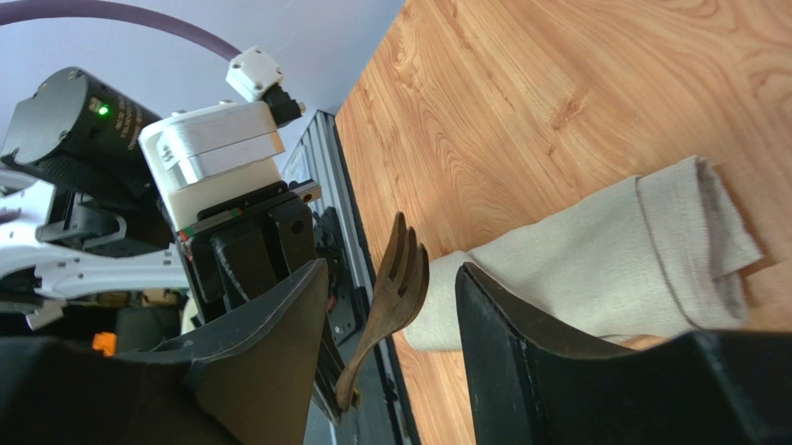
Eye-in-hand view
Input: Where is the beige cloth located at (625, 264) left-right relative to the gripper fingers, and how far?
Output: right by 136mm
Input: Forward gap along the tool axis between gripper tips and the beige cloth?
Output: 44mm
